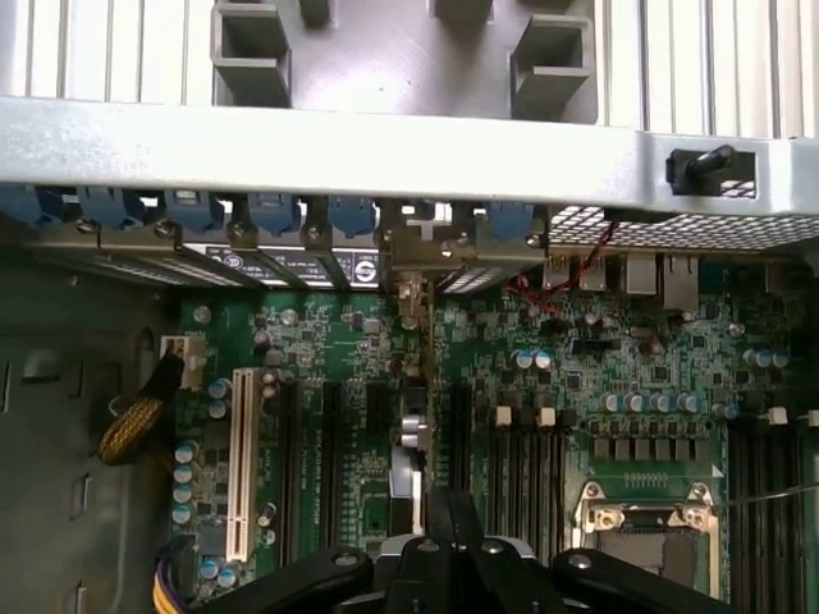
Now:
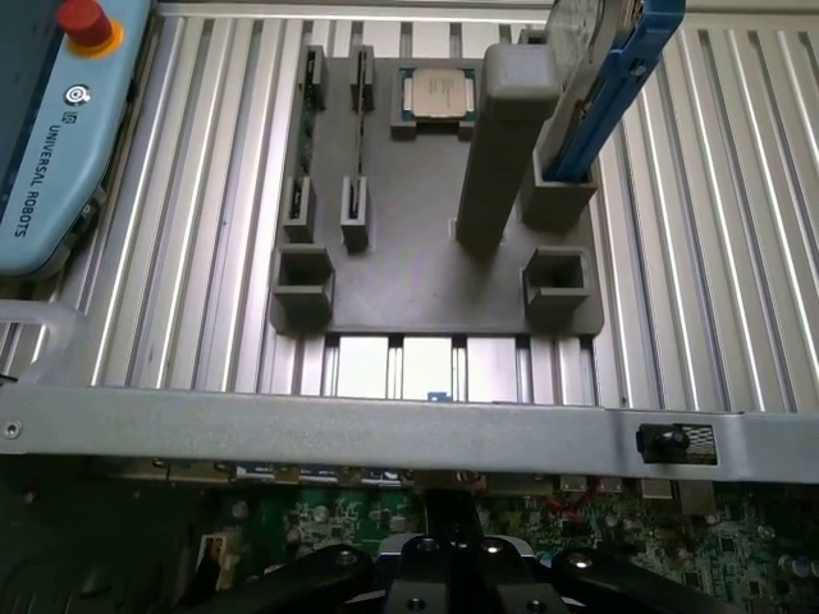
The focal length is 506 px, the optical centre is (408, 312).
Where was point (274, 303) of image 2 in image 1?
[218, 83]
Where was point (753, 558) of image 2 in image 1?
[720, 352]
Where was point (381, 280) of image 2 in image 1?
[347, 63]
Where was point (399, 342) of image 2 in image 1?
hidden
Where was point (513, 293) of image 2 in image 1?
[500, 82]
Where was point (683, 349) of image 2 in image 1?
hidden
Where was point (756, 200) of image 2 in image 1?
out of view
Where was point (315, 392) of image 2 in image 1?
hidden
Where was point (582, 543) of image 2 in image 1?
[559, 342]
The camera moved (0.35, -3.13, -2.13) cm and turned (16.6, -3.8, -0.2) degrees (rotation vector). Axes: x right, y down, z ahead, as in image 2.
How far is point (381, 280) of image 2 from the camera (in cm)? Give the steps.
Same point in image 1: (347, 63)
Lens distortion: small
Corrected for the turn = (347, 63) rotated by (-16.6, 3.8, 0.2) degrees = (386, 227)
Parallax in y = 227 - 280 = -53 px
Pixels from centre = 227 - 312 = -85 px
Depth = (focal length * move down - pixels from centre * move ahead) / parallax = (506 * (-3.13) - (-85) * (-2.13)) / (-53) = (-1583.78 - 181.05) / (-53) = -1764.83 / (-53) = 33.3 cm
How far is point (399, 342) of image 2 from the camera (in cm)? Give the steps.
Same point in image 1: hidden, so can't triangulate
Estimated depth ~ 31.4 cm
